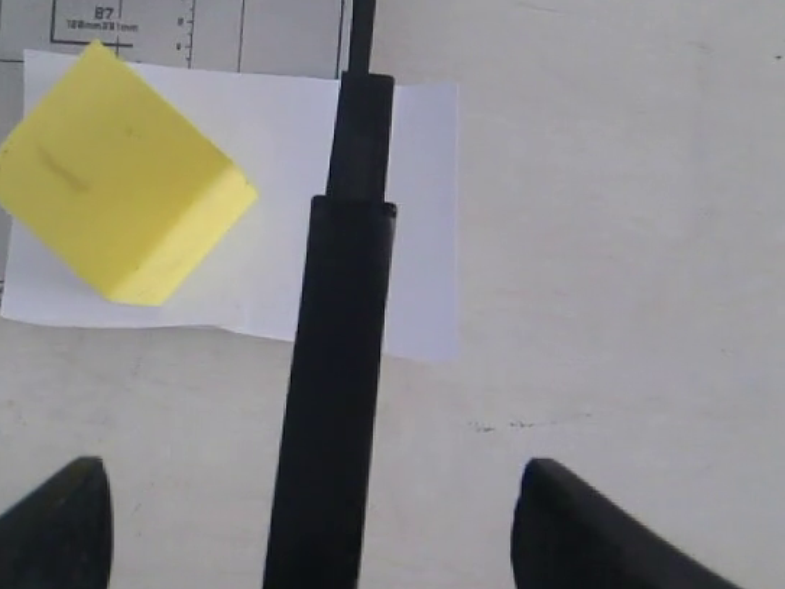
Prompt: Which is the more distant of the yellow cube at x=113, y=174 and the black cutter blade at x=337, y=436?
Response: The yellow cube

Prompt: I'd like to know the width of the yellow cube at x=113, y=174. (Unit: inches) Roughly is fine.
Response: Approximately 3in

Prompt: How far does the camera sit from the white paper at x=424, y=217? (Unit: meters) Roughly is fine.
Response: Approximately 0.28m

